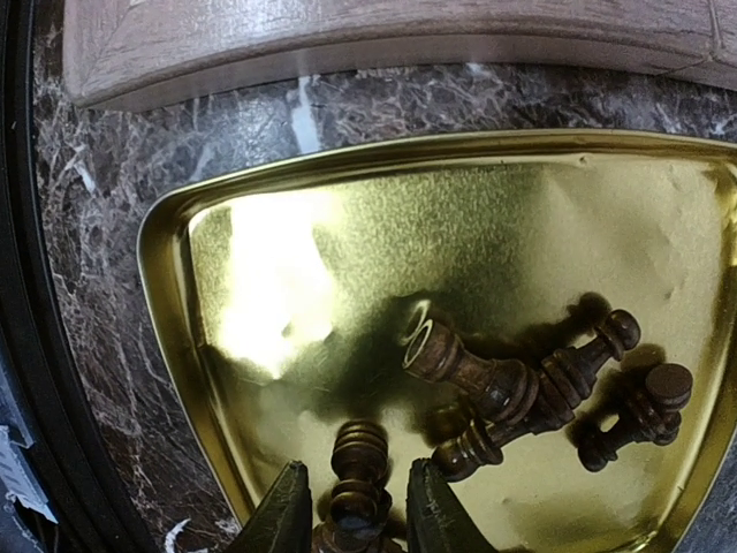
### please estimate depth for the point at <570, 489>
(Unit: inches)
4.3

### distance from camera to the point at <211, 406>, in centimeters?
10.8

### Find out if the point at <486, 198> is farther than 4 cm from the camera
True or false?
true

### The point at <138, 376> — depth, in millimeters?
116

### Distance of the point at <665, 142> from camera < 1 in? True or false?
false

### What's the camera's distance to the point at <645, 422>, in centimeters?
8.8

